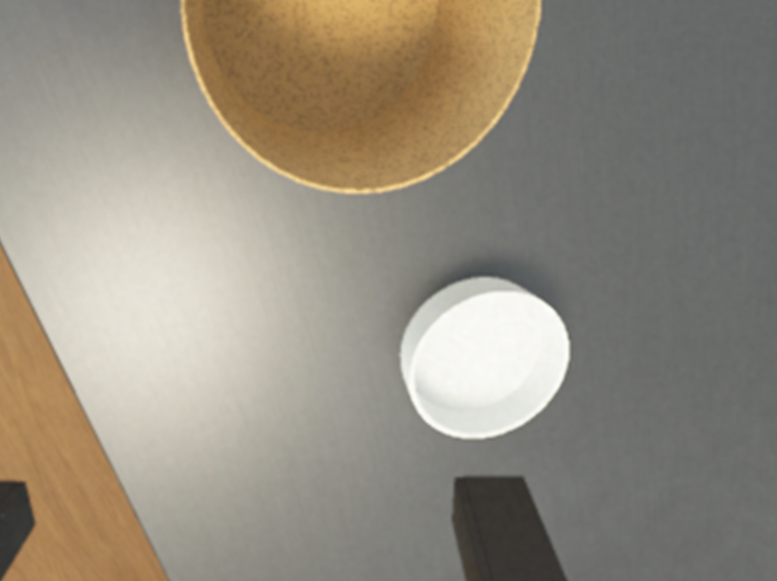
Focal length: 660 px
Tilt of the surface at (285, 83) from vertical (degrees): 90°
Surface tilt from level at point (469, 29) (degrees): 86°
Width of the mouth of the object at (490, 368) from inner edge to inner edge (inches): 3.6 inches
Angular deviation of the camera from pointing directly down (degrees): 28°
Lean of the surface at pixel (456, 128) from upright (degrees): 3°
